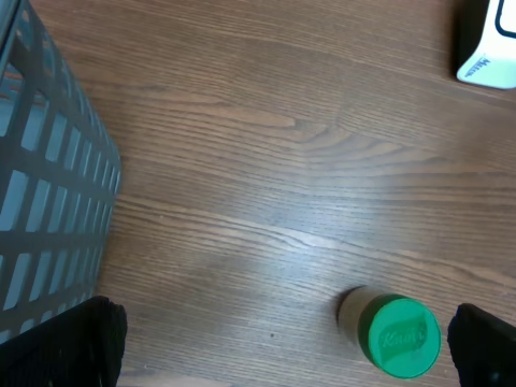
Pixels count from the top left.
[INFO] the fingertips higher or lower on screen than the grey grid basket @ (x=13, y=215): Lower
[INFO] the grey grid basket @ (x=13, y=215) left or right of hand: Left
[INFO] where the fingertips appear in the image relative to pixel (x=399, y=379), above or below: Above
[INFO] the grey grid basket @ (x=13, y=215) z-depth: 148 millimetres
